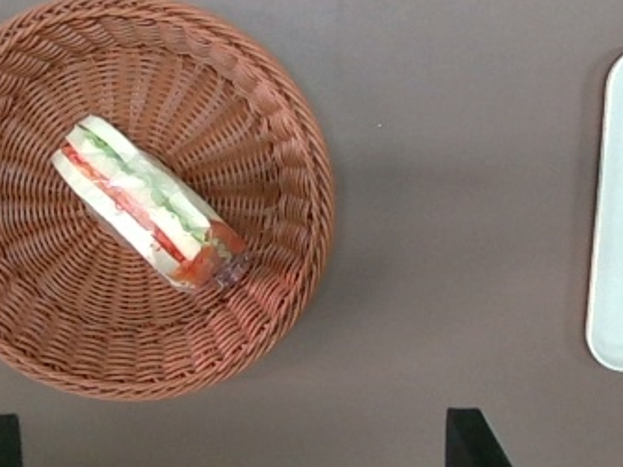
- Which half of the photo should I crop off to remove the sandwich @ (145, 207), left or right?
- left
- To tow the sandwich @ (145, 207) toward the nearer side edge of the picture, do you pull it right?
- no
